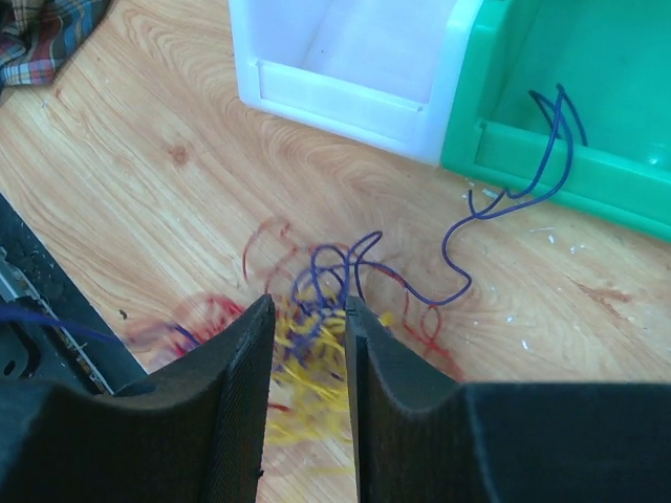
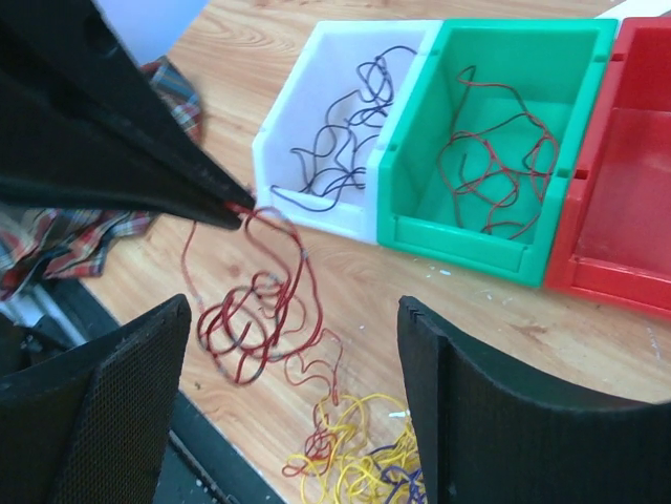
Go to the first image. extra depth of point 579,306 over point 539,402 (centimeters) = 18.6
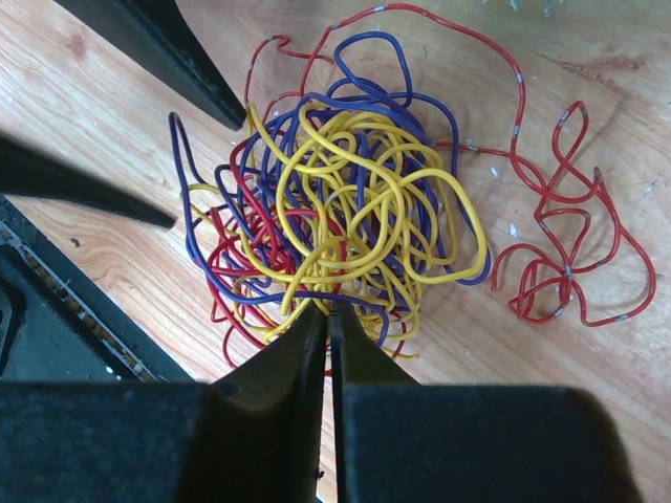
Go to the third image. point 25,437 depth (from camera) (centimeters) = 3.2
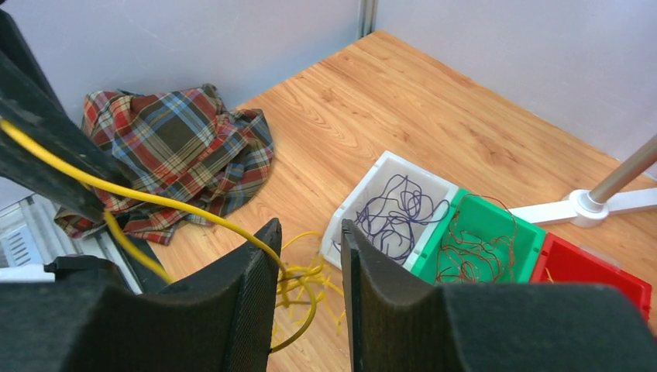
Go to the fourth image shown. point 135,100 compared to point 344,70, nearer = point 135,100
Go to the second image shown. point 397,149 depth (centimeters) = 32.3
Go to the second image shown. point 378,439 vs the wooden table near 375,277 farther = wooden table near 375,277
